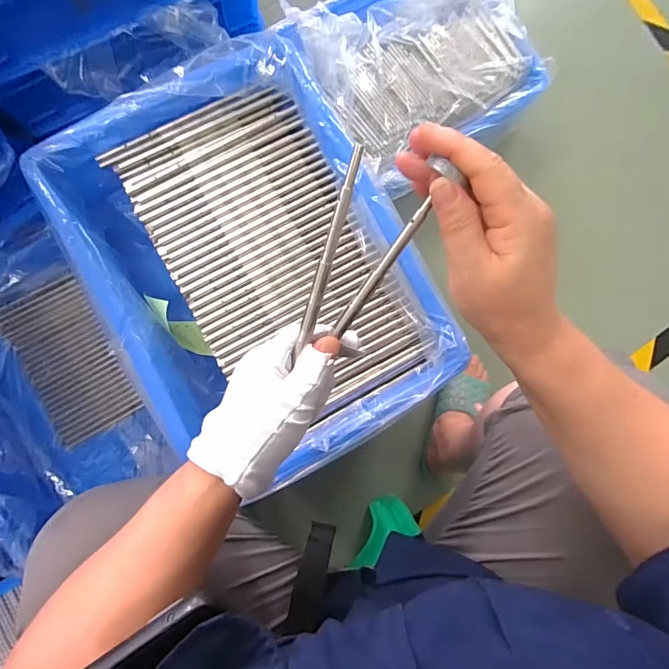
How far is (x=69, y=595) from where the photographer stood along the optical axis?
0.250 meters

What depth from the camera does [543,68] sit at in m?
0.685

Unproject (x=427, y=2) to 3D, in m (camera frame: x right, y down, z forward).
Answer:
(0.150, -0.535, 0.668)

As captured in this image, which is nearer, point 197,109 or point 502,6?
point 197,109

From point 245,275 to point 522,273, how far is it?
31.2 cm

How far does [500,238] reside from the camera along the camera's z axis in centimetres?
21.5

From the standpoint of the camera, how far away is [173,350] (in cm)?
44.2

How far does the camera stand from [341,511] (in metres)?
0.725

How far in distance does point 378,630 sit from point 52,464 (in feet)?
2.086

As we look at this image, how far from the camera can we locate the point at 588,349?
0.810ft

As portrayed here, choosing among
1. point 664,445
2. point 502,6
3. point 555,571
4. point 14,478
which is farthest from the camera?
point 502,6

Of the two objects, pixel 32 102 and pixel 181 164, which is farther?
pixel 32 102

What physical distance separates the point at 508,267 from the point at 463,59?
621mm

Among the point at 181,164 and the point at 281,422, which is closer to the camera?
the point at 281,422

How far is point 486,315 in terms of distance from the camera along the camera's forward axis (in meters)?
0.233

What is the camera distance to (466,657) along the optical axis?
20.1cm

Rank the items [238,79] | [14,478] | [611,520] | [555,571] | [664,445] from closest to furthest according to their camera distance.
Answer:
[664,445]
[611,520]
[555,571]
[238,79]
[14,478]

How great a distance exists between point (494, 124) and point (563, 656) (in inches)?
28.14

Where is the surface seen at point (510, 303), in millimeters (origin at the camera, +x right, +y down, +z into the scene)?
(95, -17, 224)

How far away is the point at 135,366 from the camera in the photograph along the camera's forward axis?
0.397 m

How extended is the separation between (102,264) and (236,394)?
245 mm

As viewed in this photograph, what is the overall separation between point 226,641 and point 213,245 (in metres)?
0.364

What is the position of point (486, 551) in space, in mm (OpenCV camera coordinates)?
(143, 205, 390)
